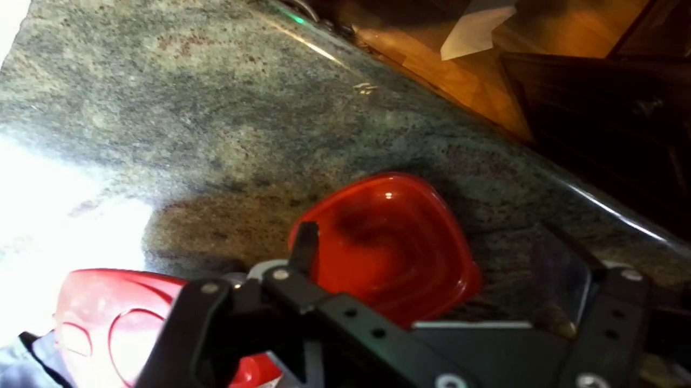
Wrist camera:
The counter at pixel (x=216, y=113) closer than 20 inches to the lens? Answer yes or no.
yes
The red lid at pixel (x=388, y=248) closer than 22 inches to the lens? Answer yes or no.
yes
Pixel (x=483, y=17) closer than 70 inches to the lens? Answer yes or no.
yes
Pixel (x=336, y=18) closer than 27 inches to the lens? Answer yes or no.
no
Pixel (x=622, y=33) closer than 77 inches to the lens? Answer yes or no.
yes
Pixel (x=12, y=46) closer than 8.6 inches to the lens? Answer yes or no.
no
